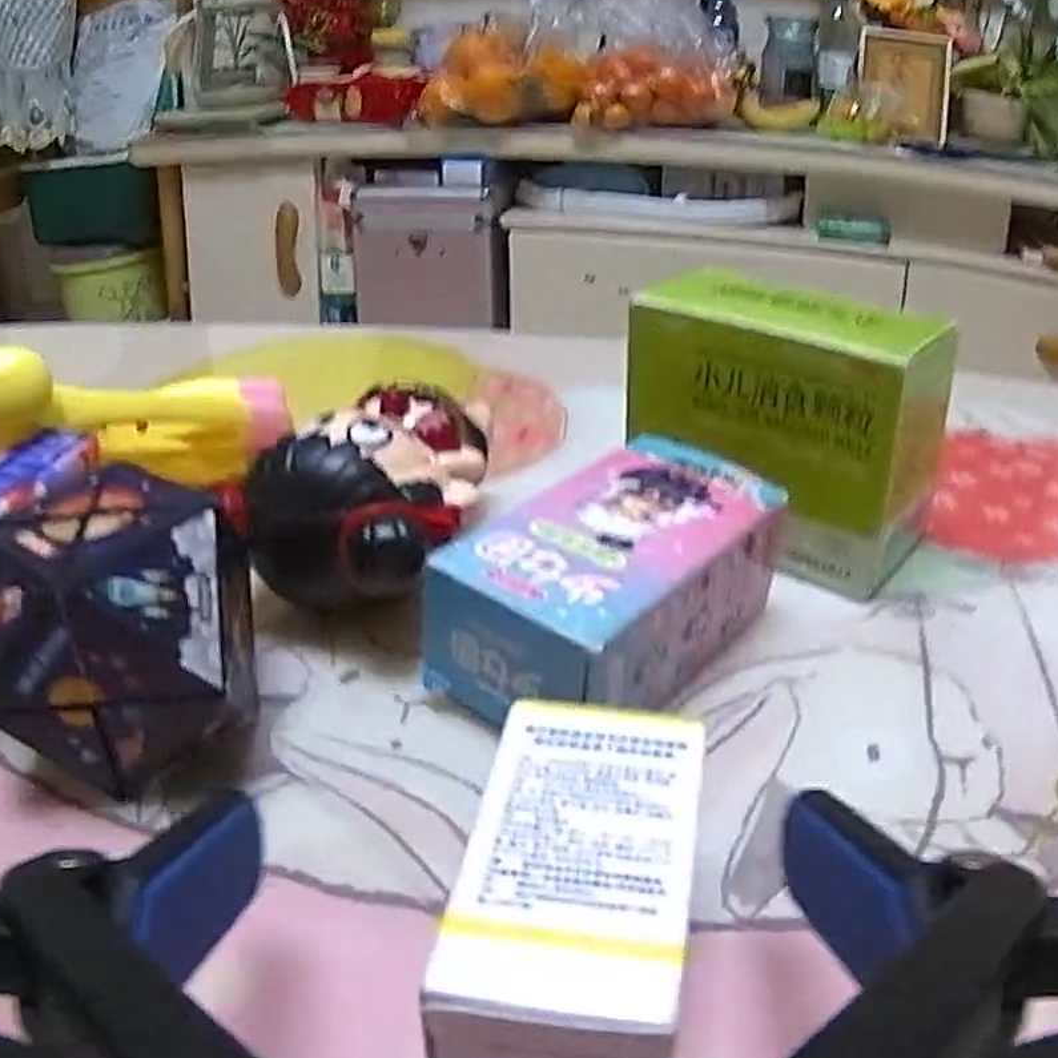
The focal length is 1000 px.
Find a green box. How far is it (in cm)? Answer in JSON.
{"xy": [785, 411], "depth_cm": 24.5}
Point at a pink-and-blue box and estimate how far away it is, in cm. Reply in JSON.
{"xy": [599, 572], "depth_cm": 19.9}
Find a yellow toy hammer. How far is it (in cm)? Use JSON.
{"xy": [65, 407], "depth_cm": 24.2}
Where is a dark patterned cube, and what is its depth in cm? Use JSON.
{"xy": [107, 626], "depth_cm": 16.9}
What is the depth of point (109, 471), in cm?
20.1
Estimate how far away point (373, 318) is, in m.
1.324
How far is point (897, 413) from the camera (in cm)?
22.5
